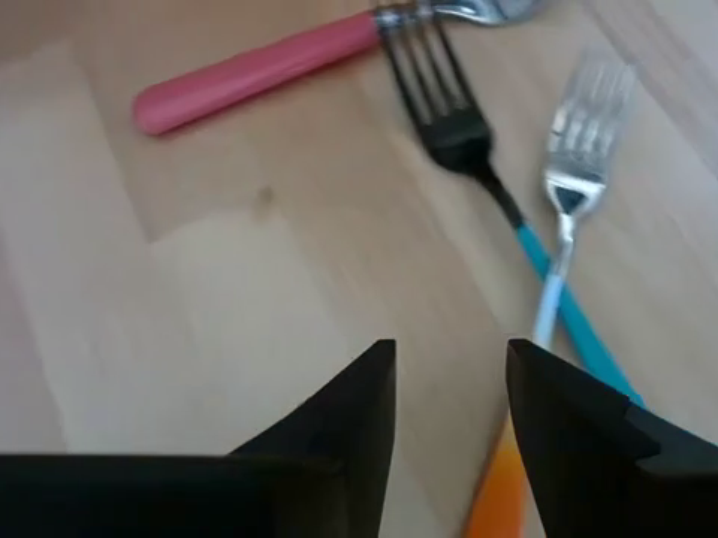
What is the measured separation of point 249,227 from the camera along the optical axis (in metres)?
0.175

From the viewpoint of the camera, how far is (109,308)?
0.568ft

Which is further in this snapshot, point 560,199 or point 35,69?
point 35,69

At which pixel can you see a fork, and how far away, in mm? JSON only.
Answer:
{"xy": [567, 195], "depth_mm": 162}

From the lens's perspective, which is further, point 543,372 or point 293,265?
point 293,265

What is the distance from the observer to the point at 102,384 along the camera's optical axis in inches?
6.52

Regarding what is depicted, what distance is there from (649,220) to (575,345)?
0.172 ft

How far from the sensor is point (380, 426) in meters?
0.077

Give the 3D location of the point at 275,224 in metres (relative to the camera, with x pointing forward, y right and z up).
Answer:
(0.174, -0.029, 0.015)

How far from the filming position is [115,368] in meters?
0.167

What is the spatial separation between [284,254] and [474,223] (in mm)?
67

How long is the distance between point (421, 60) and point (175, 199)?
10.5 centimetres

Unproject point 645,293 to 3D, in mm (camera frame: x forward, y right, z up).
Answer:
(151, 94, -8)

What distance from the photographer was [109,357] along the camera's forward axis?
16.8cm

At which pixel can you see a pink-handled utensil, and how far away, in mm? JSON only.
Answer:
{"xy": [253, 73], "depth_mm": 184}

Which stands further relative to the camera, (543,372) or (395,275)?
(395,275)

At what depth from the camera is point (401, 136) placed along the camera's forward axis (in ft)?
0.584

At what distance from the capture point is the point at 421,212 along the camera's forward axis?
16.9cm
